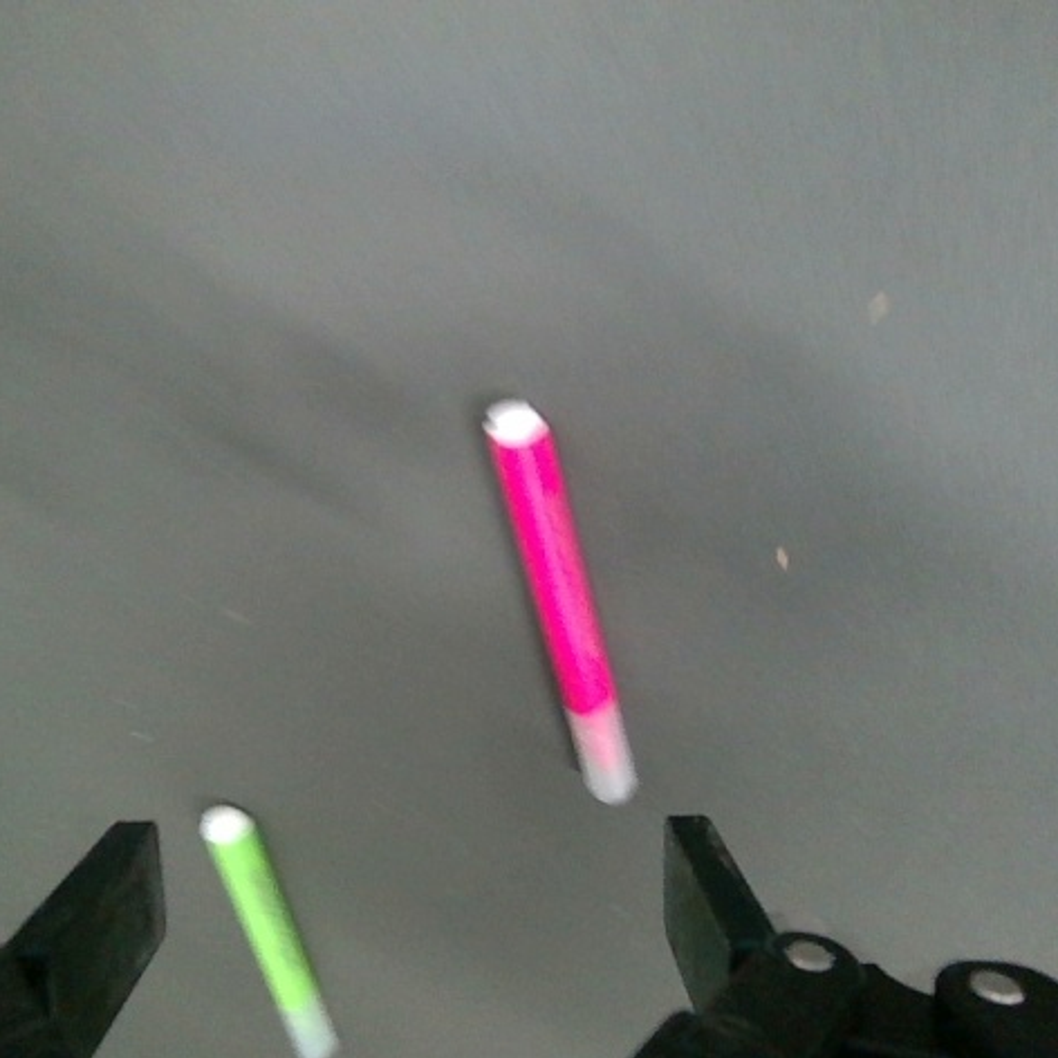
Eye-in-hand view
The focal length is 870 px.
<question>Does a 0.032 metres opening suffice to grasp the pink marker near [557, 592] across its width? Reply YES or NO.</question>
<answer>YES</answer>
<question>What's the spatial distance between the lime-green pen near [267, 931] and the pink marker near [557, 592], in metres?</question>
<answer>0.19 metres</answer>
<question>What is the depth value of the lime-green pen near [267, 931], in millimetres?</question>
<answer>331 millimetres</answer>
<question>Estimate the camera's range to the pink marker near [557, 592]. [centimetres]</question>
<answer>25 centimetres</answer>
